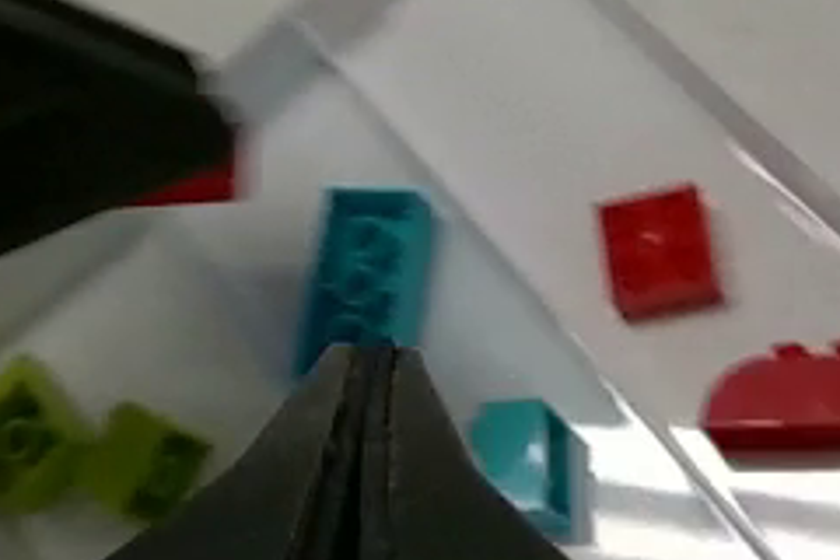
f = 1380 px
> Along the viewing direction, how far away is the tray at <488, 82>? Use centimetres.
46 centimetres
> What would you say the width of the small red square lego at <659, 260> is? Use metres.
0.03 metres
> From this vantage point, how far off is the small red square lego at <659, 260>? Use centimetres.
40 centimetres
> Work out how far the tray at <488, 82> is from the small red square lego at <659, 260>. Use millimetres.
96 millimetres
